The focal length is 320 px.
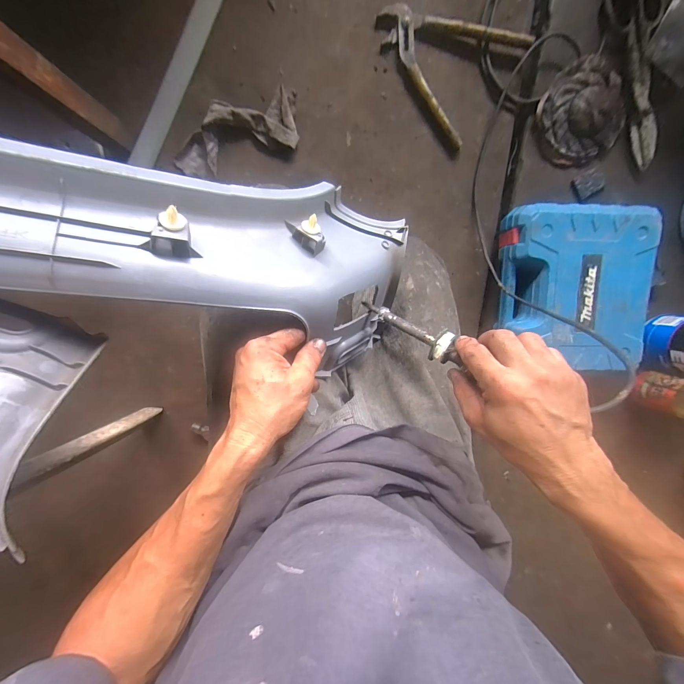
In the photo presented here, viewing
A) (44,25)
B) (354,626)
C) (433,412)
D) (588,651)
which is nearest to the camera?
(354,626)

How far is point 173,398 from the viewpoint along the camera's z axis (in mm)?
620

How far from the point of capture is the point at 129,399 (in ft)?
2.021

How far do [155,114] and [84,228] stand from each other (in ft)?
1.434

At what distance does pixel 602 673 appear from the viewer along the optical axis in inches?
23.54

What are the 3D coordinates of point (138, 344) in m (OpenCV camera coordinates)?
(-0.380, 0.004, 0.592)

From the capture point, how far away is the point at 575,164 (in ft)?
1.835

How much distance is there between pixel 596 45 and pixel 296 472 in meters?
0.823

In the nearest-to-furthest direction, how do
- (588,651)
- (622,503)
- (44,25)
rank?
(622,503)
(44,25)
(588,651)

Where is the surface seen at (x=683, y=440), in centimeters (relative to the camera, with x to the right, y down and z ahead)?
(65.9, 19.1, 61.2)

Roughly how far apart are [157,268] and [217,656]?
0.846ft

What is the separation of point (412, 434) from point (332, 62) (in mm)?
614

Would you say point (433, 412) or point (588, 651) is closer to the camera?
point (433, 412)

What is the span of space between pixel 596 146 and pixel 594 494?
1.991 ft

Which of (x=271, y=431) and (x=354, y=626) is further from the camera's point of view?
(x=271, y=431)

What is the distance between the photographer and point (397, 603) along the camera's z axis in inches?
9.34

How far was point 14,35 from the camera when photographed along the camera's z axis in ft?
1.179

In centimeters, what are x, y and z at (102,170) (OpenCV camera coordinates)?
(-17.4, -12.5, 23.1)

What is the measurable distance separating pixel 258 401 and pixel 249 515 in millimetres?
123

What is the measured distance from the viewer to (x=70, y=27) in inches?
19.48

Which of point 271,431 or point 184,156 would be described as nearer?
point 271,431

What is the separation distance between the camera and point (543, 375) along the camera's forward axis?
0.236m

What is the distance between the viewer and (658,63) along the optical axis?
21.09 inches
